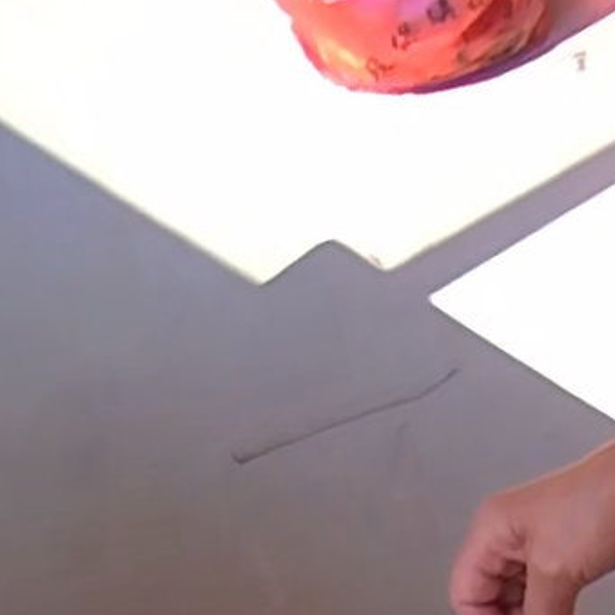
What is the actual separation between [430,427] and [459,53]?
1.861ft

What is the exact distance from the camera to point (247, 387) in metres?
1.322

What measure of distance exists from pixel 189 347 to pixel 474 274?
1.260 feet

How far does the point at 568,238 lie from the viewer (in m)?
1.361

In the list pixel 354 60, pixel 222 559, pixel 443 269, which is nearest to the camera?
pixel 222 559

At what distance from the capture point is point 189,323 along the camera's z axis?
139.7cm

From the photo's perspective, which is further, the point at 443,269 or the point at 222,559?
the point at 443,269

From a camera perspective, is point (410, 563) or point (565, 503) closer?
point (565, 503)

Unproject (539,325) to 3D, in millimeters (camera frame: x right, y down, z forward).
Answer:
(302, 23, 1344)

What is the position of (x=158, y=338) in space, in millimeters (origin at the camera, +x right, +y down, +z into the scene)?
(-197, 42, 1415)

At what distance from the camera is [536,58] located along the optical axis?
4.979ft

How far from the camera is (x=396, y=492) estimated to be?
3.739 feet

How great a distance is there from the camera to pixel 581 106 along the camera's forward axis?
1547mm

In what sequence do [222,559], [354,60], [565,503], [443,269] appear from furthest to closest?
[354,60]
[443,269]
[222,559]
[565,503]

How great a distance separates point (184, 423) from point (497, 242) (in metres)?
0.463

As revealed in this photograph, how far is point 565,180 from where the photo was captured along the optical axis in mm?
1350

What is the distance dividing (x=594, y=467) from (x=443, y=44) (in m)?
1.062

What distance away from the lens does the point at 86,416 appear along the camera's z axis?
4.434 feet

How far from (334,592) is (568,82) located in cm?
84.2

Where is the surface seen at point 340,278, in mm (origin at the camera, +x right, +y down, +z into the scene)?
(39, -34, 1252)

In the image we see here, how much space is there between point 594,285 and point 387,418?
1.278 ft

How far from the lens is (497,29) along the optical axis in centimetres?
148.6
